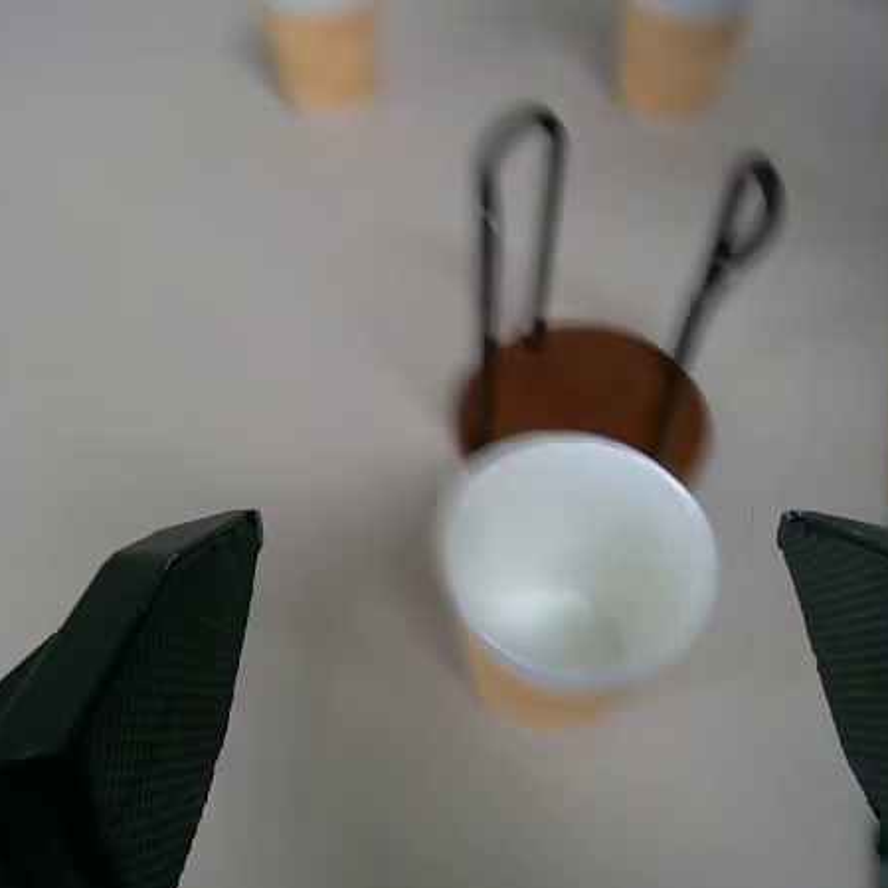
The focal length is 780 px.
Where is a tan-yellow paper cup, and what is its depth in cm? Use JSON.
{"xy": [576, 552], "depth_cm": 25.8}
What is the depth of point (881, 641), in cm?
8.2
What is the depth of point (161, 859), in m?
0.07
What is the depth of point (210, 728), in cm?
8.4
